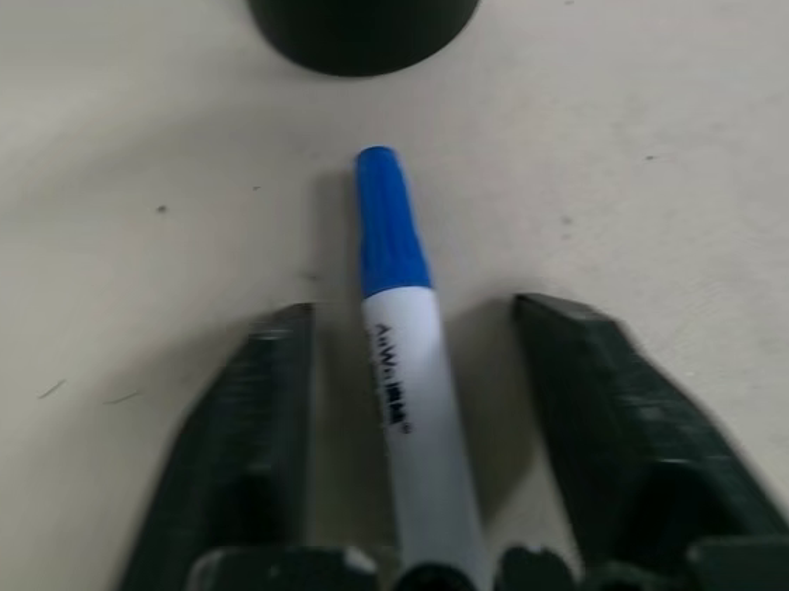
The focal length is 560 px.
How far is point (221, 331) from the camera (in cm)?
11.2
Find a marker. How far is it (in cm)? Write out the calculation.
Location: (395, 340)
Opposite edges: (376, 375), (450, 366)
Size in the image = √((450 - 376)² + (375 - 366)²) = 75 px
Actual size ≈ 1.3 cm
Depth = focal length × actual size / size in the image = 560 × 1.3 / 75 = 9.7 cm
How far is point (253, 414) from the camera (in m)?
0.069
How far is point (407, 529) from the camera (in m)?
0.086
